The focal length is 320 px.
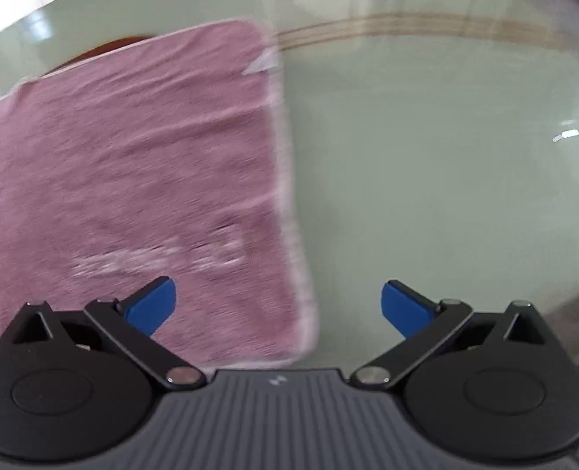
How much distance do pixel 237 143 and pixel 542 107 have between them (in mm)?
309

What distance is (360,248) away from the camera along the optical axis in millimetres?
198

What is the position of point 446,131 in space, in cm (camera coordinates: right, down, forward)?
(12.6, -8.0, 22.7)

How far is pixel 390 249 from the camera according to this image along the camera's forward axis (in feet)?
0.647

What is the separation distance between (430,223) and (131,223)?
0.204 m

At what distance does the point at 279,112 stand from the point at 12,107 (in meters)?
0.340

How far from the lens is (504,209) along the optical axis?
203 mm

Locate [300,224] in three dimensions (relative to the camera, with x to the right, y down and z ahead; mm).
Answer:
(7, -6, 205)

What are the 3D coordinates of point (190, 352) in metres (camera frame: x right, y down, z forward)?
(-0.058, 0.071, 0.176)

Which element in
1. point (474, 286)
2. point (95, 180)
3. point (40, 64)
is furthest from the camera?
point (40, 64)

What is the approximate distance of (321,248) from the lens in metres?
0.199

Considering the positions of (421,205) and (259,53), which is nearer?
(421,205)

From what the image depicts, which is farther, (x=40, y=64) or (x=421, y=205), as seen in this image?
(x=40, y=64)

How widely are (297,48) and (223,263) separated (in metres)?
0.207

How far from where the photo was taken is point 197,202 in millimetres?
210

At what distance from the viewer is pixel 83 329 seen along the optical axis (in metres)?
0.073

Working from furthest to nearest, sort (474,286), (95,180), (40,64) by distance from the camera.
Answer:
(40,64) → (95,180) → (474,286)

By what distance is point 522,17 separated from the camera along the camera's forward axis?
0.302 m

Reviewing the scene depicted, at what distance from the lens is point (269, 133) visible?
0.227 meters

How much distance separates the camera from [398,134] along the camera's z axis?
0.744 feet

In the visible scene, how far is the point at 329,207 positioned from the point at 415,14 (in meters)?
0.275

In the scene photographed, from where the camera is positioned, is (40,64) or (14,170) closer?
(14,170)

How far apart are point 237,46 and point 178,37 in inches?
2.90
